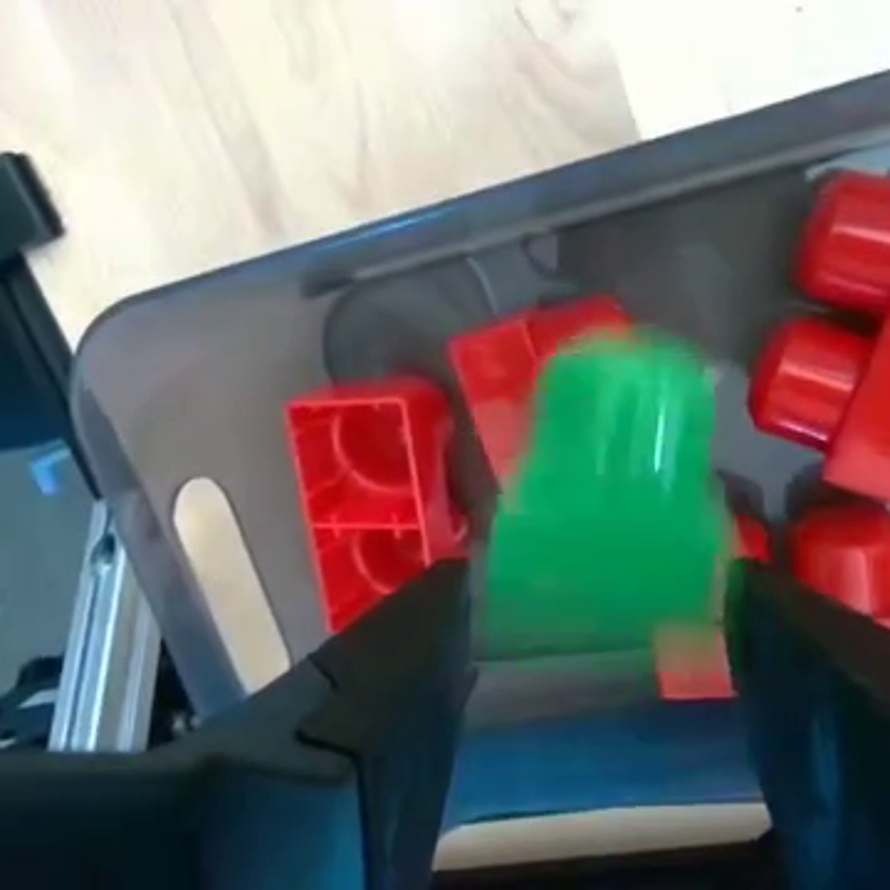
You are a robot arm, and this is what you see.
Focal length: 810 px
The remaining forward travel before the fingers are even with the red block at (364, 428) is 3.8 in.
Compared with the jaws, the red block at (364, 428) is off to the left.
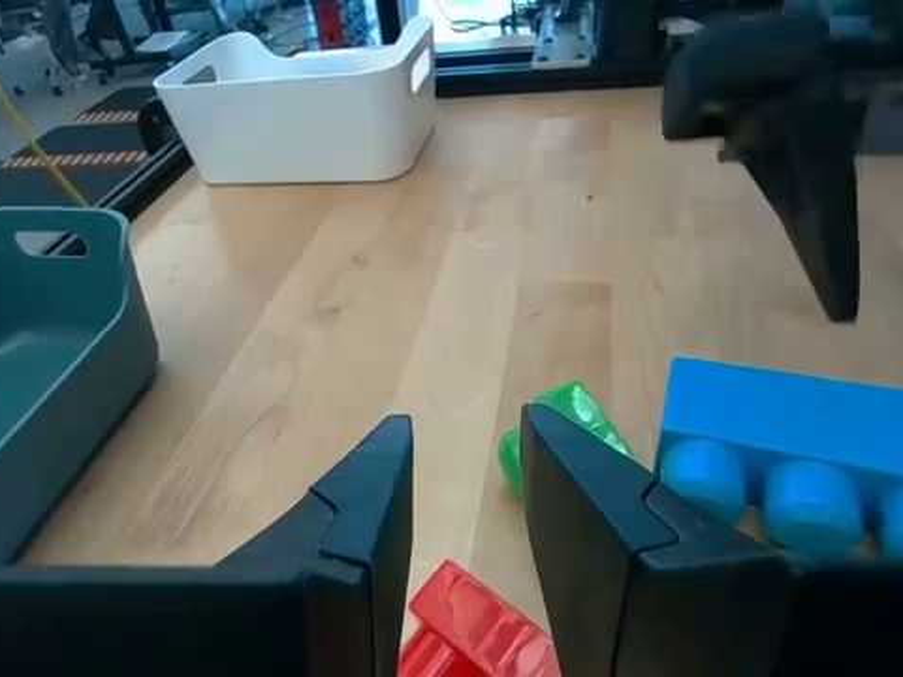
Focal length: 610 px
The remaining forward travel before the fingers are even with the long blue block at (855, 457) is 2.7 in.
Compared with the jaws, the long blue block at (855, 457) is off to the right.
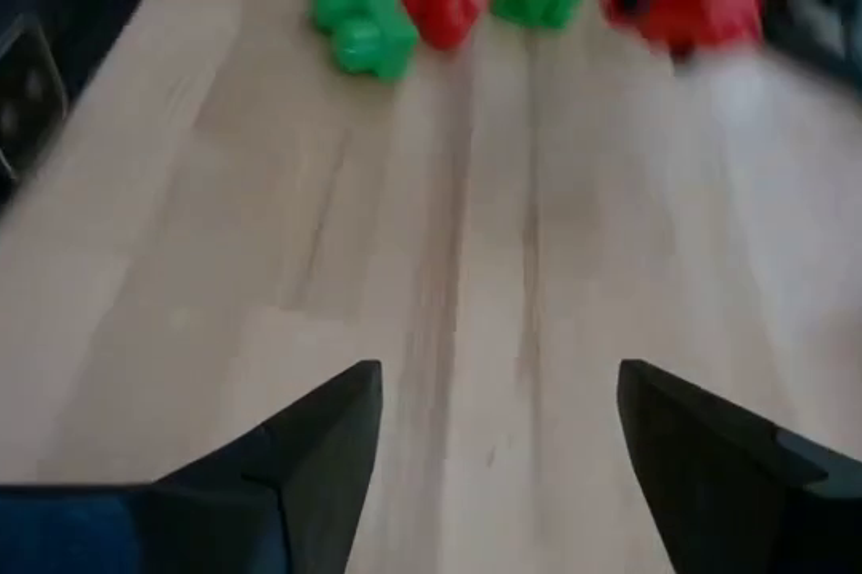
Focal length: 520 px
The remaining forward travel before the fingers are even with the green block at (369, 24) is 8.7 in.
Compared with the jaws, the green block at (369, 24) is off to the left.
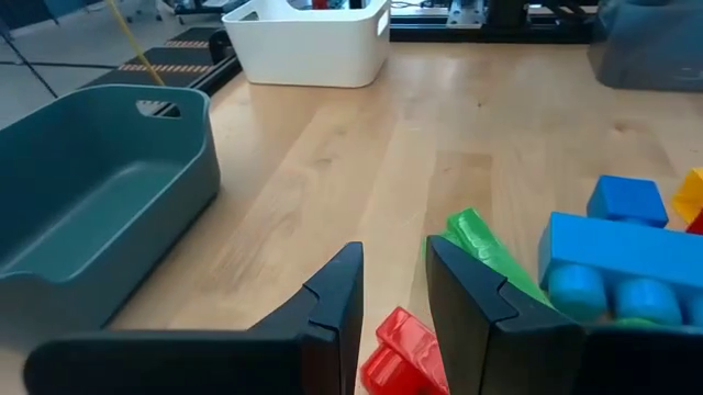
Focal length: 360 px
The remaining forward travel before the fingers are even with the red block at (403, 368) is 1.1 in.
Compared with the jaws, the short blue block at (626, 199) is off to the right.
